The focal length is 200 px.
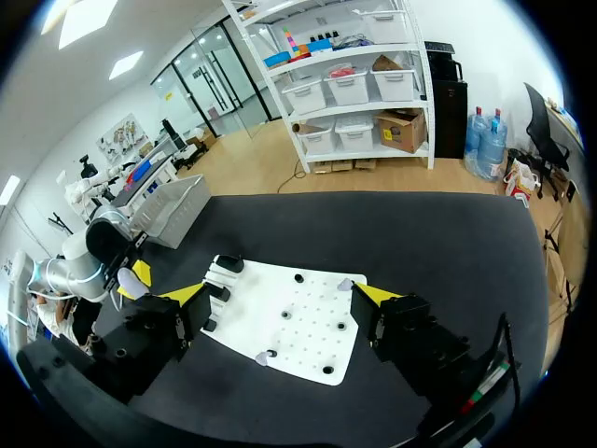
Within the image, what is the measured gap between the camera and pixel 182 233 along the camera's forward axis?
0.505 metres

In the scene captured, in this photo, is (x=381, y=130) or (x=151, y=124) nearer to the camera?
(x=381, y=130)

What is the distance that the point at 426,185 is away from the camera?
3.964 feet

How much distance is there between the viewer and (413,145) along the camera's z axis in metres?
1.190

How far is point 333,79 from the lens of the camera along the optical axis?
3.424ft

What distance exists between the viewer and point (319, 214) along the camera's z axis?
37.7 cm

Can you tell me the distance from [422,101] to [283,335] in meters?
1.499

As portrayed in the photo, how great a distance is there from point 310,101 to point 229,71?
8.734 feet

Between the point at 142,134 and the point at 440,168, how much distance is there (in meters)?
5.287

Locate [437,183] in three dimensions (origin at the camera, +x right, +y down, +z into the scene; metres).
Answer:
(1.150, -0.262, 1.175)

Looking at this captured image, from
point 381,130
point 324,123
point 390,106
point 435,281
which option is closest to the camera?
point 435,281

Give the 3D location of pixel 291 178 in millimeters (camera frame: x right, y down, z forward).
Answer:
(45, -375, 1882)

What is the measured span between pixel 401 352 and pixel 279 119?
3.738 meters

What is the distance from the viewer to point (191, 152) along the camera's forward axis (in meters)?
3.490

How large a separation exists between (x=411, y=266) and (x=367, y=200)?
157 millimetres

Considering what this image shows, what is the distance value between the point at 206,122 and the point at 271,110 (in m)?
1.553

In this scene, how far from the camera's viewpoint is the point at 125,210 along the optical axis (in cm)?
125.3

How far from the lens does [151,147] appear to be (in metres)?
3.590

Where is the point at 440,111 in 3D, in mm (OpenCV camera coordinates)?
(1194, -824, 1009)

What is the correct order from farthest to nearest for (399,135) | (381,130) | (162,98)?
(162,98), (381,130), (399,135)

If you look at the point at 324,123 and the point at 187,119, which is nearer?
the point at 324,123

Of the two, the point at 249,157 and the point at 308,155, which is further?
the point at 249,157

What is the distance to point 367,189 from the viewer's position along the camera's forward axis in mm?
1424
